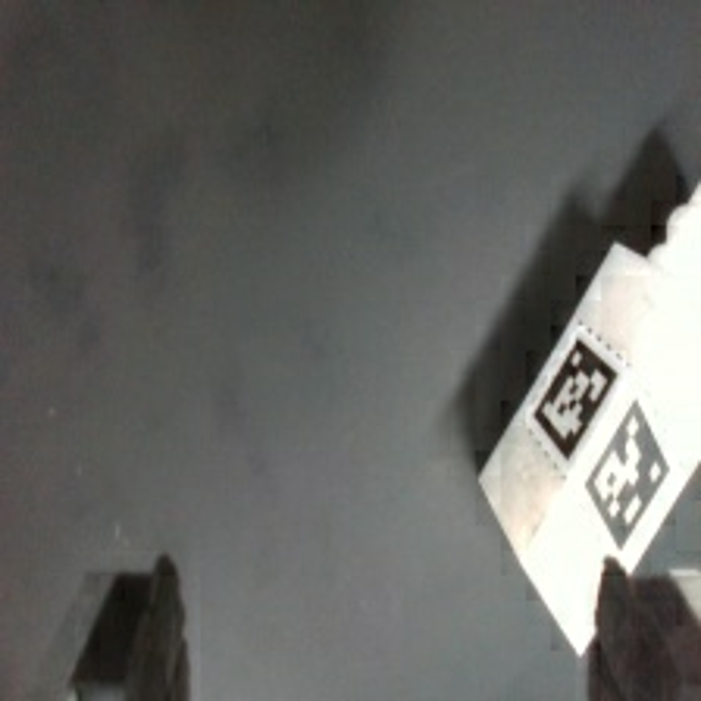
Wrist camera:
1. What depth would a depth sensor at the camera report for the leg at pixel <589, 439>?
About 5.4 inches.
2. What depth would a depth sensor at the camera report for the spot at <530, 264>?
About 6.3 inches.
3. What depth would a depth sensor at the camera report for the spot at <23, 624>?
About 5.9 inches.
